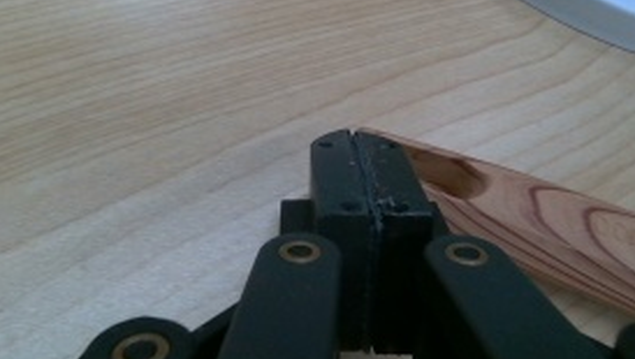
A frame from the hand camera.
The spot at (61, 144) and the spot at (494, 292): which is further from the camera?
The spot at (61, 144)

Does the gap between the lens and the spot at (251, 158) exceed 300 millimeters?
No

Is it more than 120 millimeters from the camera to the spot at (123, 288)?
No

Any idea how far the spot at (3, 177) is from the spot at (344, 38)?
Around 90 millimeters

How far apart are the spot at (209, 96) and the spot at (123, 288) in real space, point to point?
Around 49 millimeters

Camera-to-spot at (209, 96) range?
Around 121 millimeters

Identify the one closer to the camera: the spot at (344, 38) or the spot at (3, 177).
The spot at (3, 177)

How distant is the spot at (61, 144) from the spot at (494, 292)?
Around 92 millimeters

